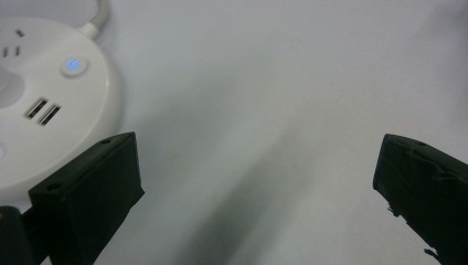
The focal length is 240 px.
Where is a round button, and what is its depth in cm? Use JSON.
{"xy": [73, 65], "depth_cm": 14.8}
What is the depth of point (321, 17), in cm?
23.5
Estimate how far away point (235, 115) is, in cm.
18.2
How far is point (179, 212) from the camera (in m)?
0.15
